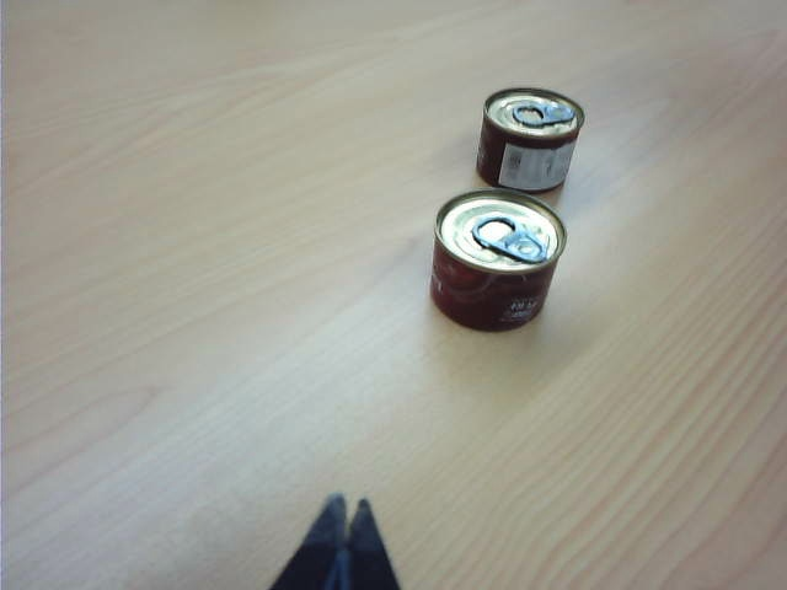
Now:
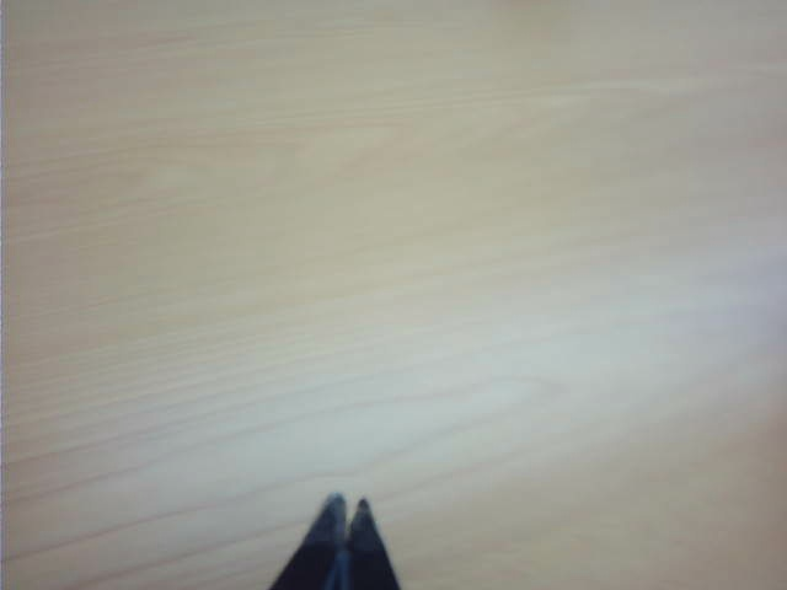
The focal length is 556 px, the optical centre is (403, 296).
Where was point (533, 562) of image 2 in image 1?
[159, 568]
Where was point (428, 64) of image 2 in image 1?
[66, 80]
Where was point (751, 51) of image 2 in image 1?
[395, 18]
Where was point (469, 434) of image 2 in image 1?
[94, 463]
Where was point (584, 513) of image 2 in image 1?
[215, 498]
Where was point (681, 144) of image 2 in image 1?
[327, 117]
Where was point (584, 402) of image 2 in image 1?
[222, 389]
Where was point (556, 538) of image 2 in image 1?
[184, 535]
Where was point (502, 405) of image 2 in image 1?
[134, 420]
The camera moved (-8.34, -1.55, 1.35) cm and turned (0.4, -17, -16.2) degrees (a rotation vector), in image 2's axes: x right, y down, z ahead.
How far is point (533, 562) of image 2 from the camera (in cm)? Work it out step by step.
Match in image 1: (159, 568)
Lens distortion: small
Corrected for the turn = (159, 568) rotated by (-0.4, 17, 16.2) degrees = (277, 497)
Shift in x = 277 - 533 = -256 px
Pixels from centre = 277 - 403 = -126 px
Depth = (focal length · move right - pixels from centre · move ahead) / shift = (556 · (-8.34) - (-126) · 1.35) / (-256) = (-4637.04 - (-170.1)) / (-256) = -4466.94 / (-256) = 17.4 cm
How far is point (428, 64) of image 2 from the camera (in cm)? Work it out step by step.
Match in image 1: (66, 80)
Lens distortion: small
Corrected for the turn = (66, 80) rotated by (-0.4, 17, 16.2) degrees = (323, 52)
Shift in x = 323 - 428 = -105 px
Pixels from centre = 323 - 403 = -80 px
Depth = (focal length · move right - pixels from centre · move ahead) / shift = (556 · (-8.34) - (-80) · 1.35) / (-105) = (-4637.04 - (-108)) / (-105) = -4529.04 / (-105) = 43.1 cm
